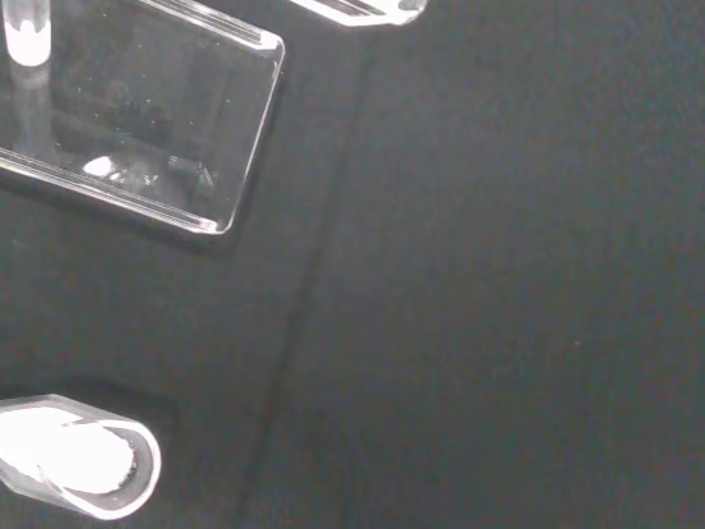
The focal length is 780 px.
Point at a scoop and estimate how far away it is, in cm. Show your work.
Pixel: (59, 451)
Edge pixels: (4, 482), (32, 398)
Span in pixels = sqrt((32 - 4)**2 + (482 - 398)**2) = 89 px
Real span ~ 3.0 cm
Distance from the camera = focal length * real span / span in pixels = 780 * 3.0 / 89 = 26.3 cm
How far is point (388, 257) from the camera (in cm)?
35.1
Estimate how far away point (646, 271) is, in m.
0.392
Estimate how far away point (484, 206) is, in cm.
37.2
